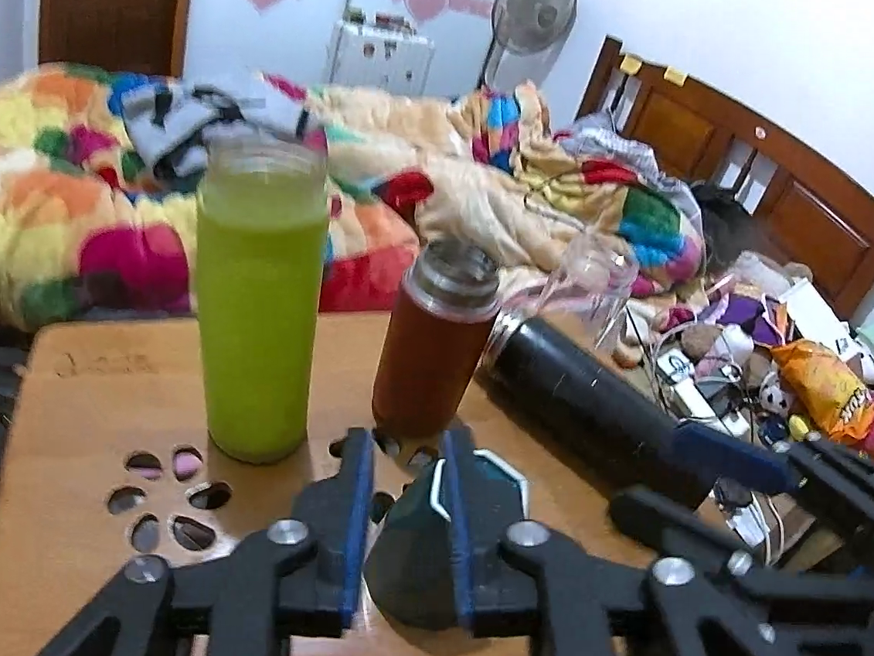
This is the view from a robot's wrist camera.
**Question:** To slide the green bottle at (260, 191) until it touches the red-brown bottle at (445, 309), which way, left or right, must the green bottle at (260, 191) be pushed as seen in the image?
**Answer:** right

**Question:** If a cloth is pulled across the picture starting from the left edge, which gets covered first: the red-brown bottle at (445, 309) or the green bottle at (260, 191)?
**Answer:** the green bottle

